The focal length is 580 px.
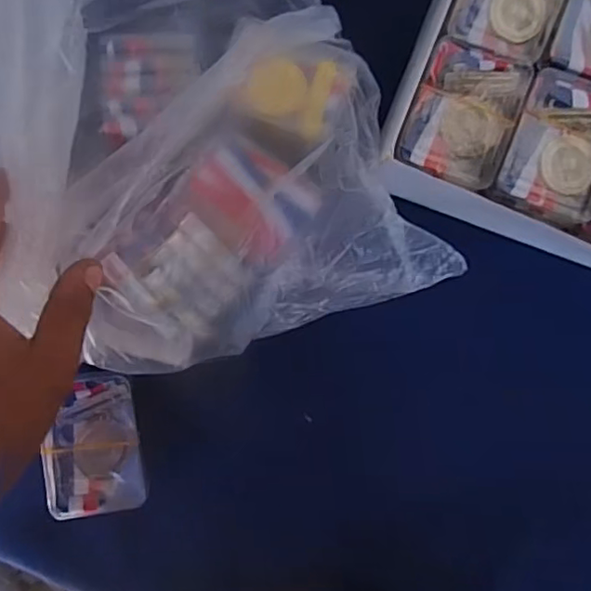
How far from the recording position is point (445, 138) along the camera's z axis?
13.88 inches

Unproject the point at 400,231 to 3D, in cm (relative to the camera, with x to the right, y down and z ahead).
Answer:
(5.1, -3.4, 31.4)

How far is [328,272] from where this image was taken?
1.065 ft

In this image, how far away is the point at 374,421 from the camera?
0.439m

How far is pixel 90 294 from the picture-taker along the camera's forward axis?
0.873ft

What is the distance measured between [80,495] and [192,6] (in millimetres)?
288

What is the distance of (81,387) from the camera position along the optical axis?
1.074 ft

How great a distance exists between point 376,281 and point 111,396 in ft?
0.543

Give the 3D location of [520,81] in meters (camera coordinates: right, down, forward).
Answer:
(0.124, -0.124, 0.354)

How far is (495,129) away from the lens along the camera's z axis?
1.159 feet

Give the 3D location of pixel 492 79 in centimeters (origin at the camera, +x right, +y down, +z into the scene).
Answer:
(10.9, -12.5, 35.2)

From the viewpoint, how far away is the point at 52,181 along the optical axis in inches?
10.56

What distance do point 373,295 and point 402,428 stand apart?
0.143 meters

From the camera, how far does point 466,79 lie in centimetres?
35.0

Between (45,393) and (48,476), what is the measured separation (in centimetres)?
10.9

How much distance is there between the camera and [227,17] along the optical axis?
324 mm

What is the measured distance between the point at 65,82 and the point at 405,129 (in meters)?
0.191
